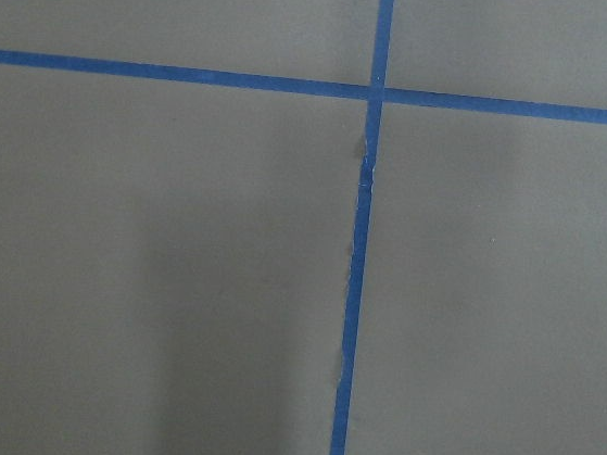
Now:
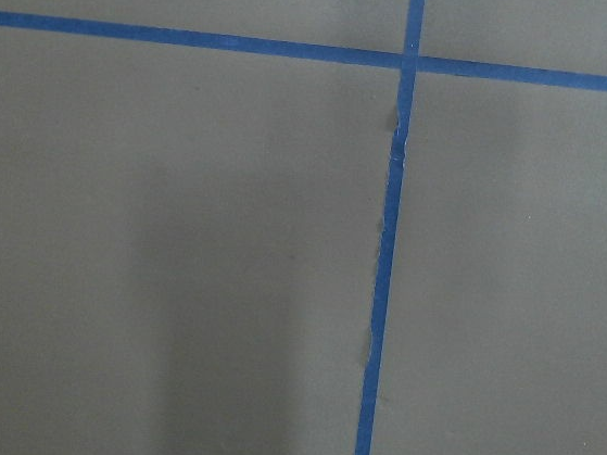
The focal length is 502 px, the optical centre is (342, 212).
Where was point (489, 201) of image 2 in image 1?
[454, 225]
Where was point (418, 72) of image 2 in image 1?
[385, 103]
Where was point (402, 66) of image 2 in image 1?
[369, 98]
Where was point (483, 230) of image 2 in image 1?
[449, 253]
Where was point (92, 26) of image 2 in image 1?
[75, 62]
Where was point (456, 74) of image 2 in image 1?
[420, 104]
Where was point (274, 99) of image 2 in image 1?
[247, 129]
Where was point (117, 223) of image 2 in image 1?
[97, 249]
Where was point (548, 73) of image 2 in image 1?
[508, 103]
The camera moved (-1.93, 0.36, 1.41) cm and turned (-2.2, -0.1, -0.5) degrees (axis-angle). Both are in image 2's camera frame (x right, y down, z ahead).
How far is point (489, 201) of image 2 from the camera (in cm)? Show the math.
Match in image 1: (454, 225)
Lens distortion: small
With the camera's turn undone = (454, 225) rotated by (2.2, 0.1, 0.5) degrees = (455, 207)
Shift in x = 455 - 489 = -34 px
Pixels from centre = 455 - 342 = 113 px
Depth = (focal length × move right - pixels from centre × move ahead) / shift = (502 × (-1.93) - 113 × 1.41) / (-34) = (-968.86 - 159.33) / (-34) = -1128.19 / (-34) = 33.2 cm
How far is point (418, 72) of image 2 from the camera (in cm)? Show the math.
Match in image 1: (385, 103)
Lens distortion: small
With the camera's turn undone = (385, 103) rotated by (2.2, 0.1, 0.5) degrees = (387, 83)
Shift in x = 387 - 418 = -31 px
Pixels from centre = 387 - 342 = 45 px
Depth = (focal length × move right - pixels from centre × move ahead) / shift = (502 × (-1.93) - 45 × 1.41) / (-31) = (-968.86 - 63.45) / (-31) = -1032.31 / (-31) = 33.3 cm
